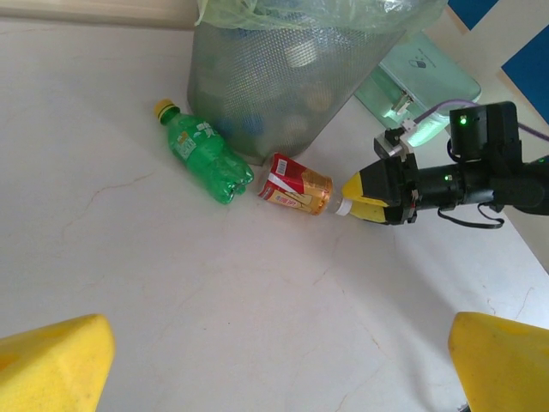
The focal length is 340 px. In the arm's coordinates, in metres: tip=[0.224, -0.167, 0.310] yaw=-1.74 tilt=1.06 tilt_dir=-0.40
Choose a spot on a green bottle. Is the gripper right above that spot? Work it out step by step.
Green bottle: pixel (201, 149)
Going straight down, the gripper lands at: (169, 394)
Error right in the picture ~ -0.008 m (measured in the arm's xy plane; from this camera angle, the point appears right of the landing spot)
Error up in the picture ~ 0.259 m
Picture right, in the arm's axes = (cos(yaw), sin(yaw)) = (cos(-1.74), sin(-1.74)) = (-0.168, -0.986)
Picture up, in the arm's axes = (-sin(yaw), cos(yaw)) = (0.986, -0.168)
Move = error right * picture right + error up * picture up = -0.008 * (-0.168, -0.986) + 0.259 * (0.986, -0.168) = (0.257, -0.036) m
New position = tip + move = (0.224, -0.167) + (0.257, -0.036) = (0.481, -0.203) m
Distance to move = sqrt(0.257**2 + (-0.036)**2) = 0.260 m
Lined up (within 0.02 m)? 0.260 >= 0.02, so no
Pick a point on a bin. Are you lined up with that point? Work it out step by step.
Bin: pixel (282, 86)
Going straight down, the gripper lands at: (169, 394)
Error right in the picture ~ 0.059 m
Error up in the picture ~ 0.287 m
Picture right, in the arm's axes = (cos(yaw), sin(yaw)) = (cos(-1.74), sin(-1.74)) = (-0.168, -0.986)
Picture up, in the arm's axes = (-sin(yaw), cos(yaw)) = (0.986, -0.168)
Move = error right * picture right + error up * picture up = 0.059 * (-0.168, -0.986) + 0.287 * (0.986, -0.168) = (0.273, -0.106) m
New position = tip + move = (0.224, -0.167) + (0.273, -0.106) = (0.497, -0.273) m
Distance to move = sqrt(0.273**2 + (-0.106)**2) = 0.293 m
Lined up (within 0.02 m)? 0.293 >= 0.02, so no
